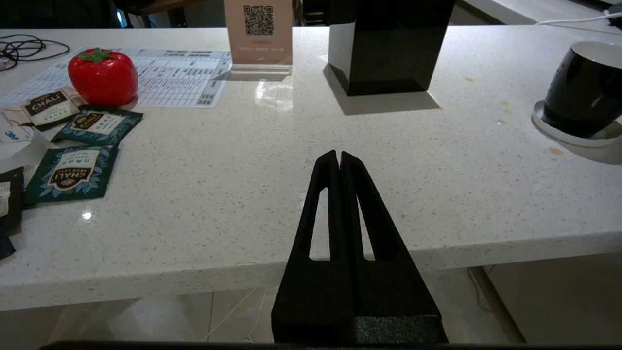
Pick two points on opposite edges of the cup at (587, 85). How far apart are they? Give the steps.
Physical size ~ 12.1 cm
Edges: (577, 136), (596, 42)
Size in pixels = sqrt((596 - 577)**2 + (136 - 42)**2) = 96 px
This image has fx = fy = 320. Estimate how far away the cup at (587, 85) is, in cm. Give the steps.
Depth = focal length * physical size / size in pixels = 320 * 12.1 / 96 = 40.3 cm
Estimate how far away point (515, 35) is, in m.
0.727
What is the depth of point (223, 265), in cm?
26.8
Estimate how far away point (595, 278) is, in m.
0.726
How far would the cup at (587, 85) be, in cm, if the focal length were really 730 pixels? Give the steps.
Depth = focal length * physical size / size in pixels = 730 * 12.1 / 96 = 92.0 cm
